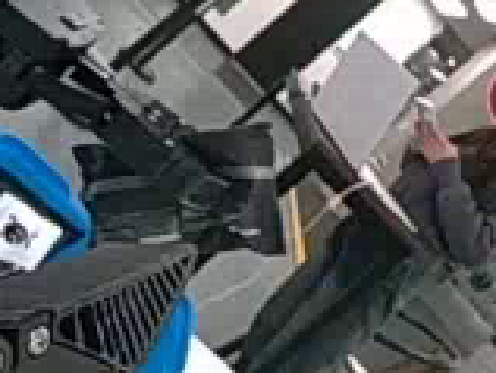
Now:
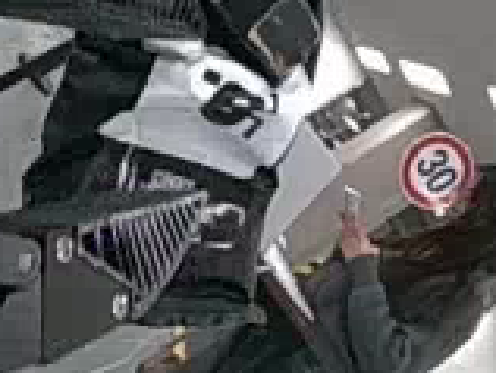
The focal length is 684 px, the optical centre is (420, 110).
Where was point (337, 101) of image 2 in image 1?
[419, 53]
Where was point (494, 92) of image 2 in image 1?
out of view
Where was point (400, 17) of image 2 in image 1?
out of view
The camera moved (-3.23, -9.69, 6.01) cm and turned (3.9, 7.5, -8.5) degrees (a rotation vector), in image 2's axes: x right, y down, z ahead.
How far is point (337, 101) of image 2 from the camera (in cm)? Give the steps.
Match in image 1: (419, 53)
Lens distortion: small
With the camera's turn undone = (419, 53) rotated by (-3.9, -7.5, 8.5) degrees = (334, 93)
Parallax in y = 93 - 101 = -8 px, too small to triangulate
Depth ≈ 837.3 cm
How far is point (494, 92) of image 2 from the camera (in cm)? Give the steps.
Match in image 1: out of view, so can't triangulate
Depth ≈ 512.8 cm
